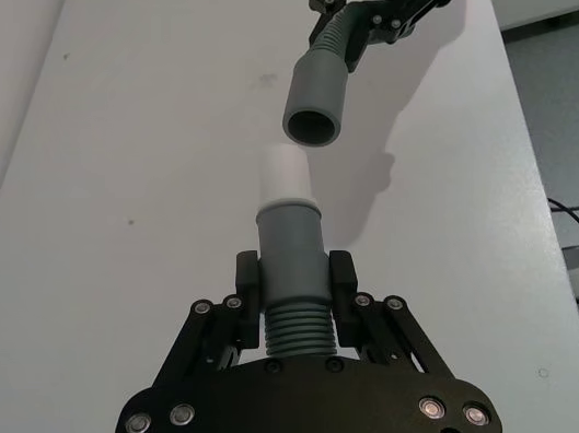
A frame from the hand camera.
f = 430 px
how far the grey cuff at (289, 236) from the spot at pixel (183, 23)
19.1 inches

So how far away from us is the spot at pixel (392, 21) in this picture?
9.4 inches

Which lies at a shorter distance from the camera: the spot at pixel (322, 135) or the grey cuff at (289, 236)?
the grey cuff at (289, 236)

